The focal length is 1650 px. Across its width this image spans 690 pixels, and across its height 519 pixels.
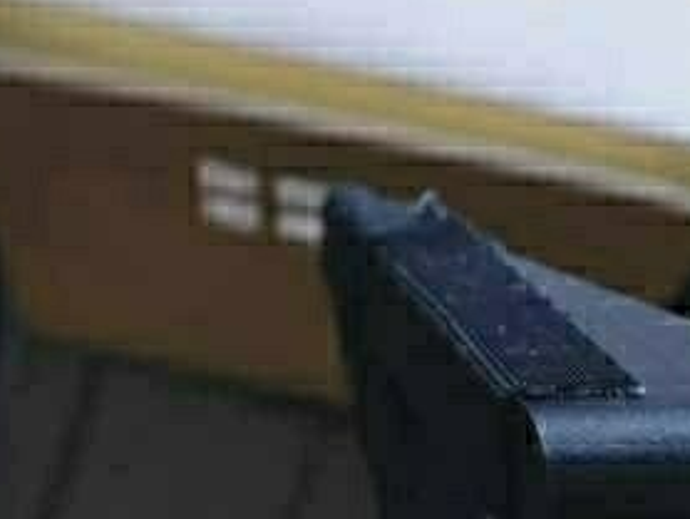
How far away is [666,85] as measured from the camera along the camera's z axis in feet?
2.832

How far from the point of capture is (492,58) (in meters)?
0.859

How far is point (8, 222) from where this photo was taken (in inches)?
36.47

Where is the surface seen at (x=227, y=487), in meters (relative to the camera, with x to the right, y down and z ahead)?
(-0.102, 0.197, 1.429)

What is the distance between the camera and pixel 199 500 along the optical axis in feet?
4.671

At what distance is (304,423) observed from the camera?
4.806 ft

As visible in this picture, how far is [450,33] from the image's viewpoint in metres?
0.865

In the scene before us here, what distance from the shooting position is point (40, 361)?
148.7 centimetres

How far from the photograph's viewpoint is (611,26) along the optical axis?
880 mm

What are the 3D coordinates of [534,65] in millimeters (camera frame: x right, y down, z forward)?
(97, -100, 856)

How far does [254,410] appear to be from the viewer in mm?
1470
